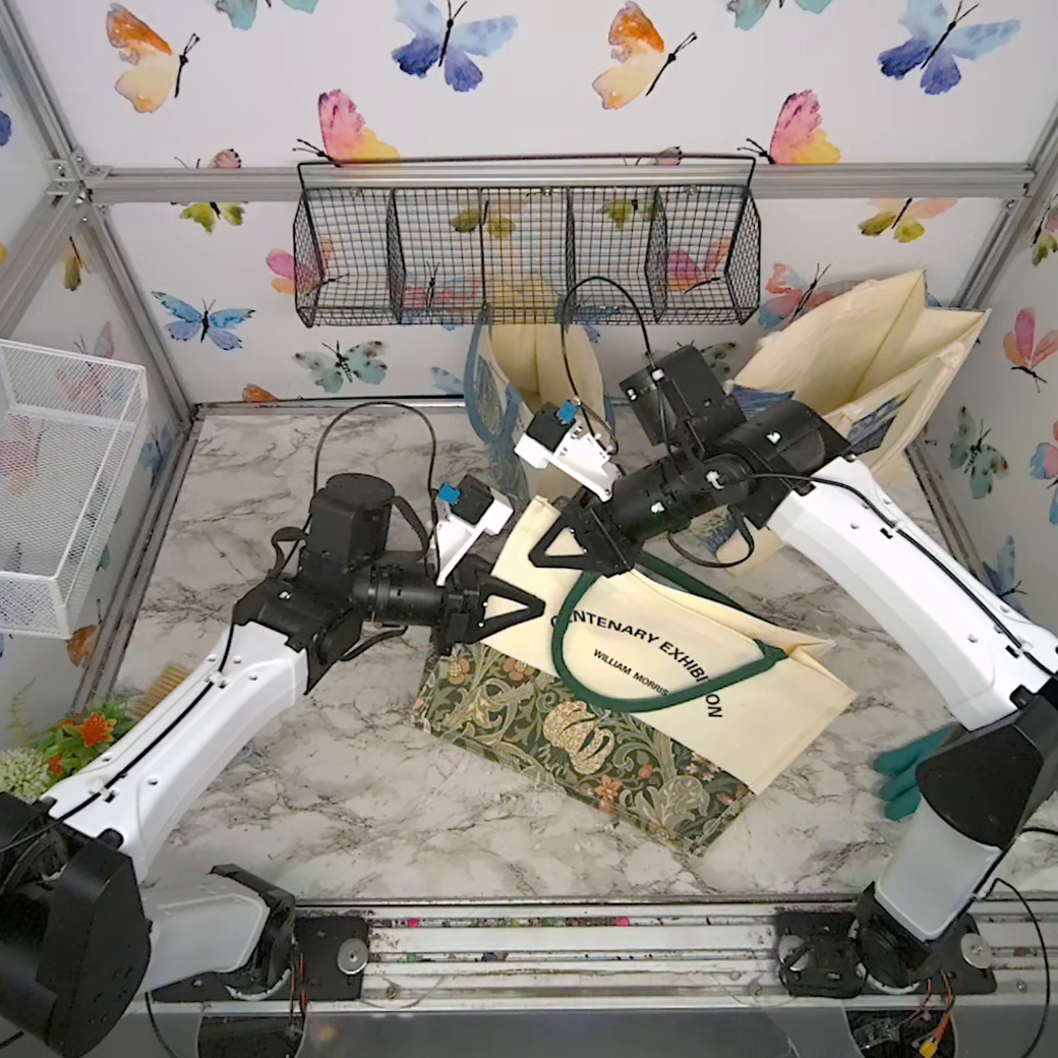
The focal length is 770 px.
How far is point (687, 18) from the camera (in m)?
0.843
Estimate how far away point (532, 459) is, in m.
0.649
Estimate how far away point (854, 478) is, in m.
0.513
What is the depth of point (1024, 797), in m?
0.444
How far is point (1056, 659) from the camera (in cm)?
45.4
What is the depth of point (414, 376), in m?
1.251
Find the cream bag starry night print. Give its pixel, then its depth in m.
(882, 341), 1.072 m
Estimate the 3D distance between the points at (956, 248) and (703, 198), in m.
0.361
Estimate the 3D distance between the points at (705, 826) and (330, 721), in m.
0.439
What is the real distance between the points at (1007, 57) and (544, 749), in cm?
90.8
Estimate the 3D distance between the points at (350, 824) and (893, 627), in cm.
61.3
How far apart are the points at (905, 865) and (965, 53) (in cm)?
85.4
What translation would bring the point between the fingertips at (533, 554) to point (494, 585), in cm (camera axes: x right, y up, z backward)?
-3.5, -2.4, 3.4
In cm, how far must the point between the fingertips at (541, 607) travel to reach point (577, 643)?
5.4
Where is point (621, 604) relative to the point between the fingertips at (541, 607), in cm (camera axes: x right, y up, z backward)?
7.0, 0.7, 2.7
